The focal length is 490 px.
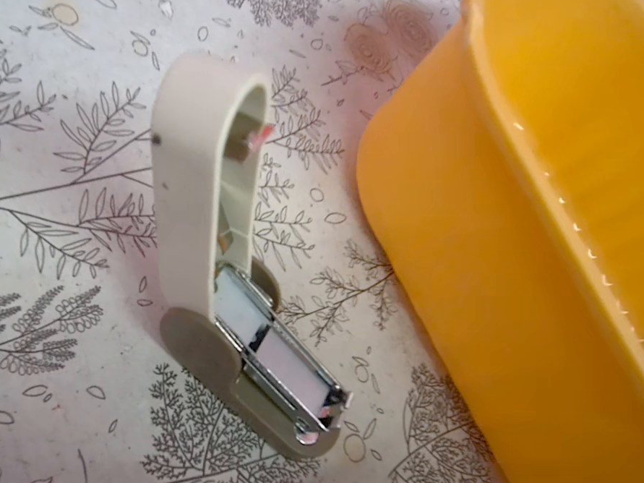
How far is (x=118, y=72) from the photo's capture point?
166mm

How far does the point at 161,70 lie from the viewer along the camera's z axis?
179mm

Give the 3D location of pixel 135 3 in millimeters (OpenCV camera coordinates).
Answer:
(-70, -81, 184)

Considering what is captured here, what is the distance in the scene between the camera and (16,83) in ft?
0.460

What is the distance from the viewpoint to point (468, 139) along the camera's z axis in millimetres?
168

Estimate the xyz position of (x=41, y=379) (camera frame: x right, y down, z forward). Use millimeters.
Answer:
(-73, 33, 110)

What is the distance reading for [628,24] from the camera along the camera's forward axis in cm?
27.3

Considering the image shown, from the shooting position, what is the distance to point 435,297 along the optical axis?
195mm

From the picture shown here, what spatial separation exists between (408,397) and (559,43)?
0.571 feet

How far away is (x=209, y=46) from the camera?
0.652 feet

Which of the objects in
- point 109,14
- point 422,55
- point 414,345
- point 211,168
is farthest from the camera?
point 422,55

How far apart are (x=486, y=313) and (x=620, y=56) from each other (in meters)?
0.157

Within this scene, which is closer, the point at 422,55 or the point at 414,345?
the point at 414,345

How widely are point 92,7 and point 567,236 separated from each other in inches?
6.46

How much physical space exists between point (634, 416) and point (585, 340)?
0.074 ft

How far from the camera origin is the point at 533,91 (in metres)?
0.293

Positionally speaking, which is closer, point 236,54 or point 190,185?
point 190,185
